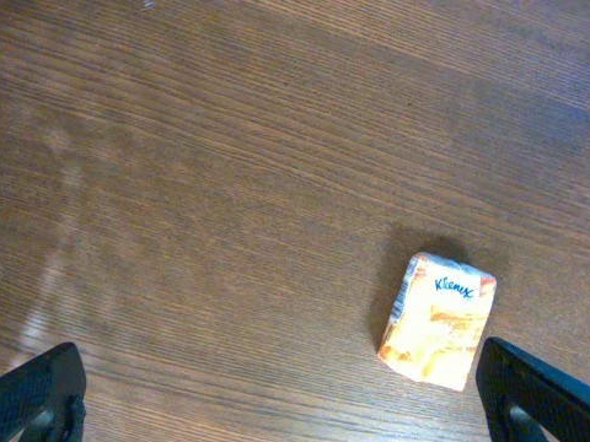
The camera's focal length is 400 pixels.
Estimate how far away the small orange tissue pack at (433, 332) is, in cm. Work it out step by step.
Real size ≈ 7.8 cm
Edge pixels: (417, 381), (456, 263)
Size in the image = sqrt((456 - 417)^2 + (381 - 263)^2) = 124 px
Depth = focal length * real size / size in the image = 400 * 7.8 / 124 = 25.2 cm
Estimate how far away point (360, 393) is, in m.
0.27
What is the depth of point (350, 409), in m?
0.27
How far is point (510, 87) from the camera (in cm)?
27.6
